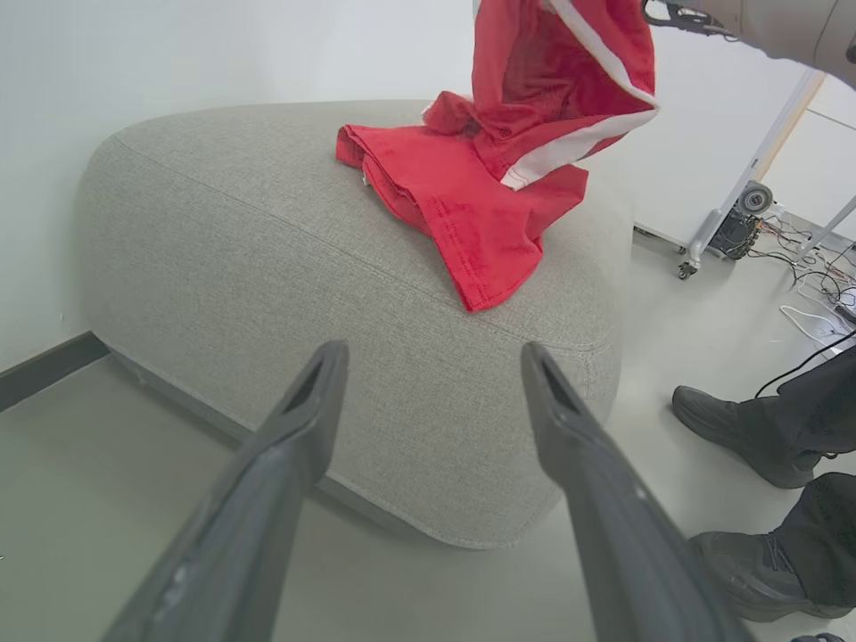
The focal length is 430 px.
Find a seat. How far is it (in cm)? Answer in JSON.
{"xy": [257, 232], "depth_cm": 36.9}
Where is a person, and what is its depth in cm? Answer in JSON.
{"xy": [747, 427], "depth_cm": 80.7}
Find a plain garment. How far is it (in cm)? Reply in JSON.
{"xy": [473, 223], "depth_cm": 34.5}
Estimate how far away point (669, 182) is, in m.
1.55
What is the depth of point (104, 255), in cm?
42.3
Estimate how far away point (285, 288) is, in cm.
36.7
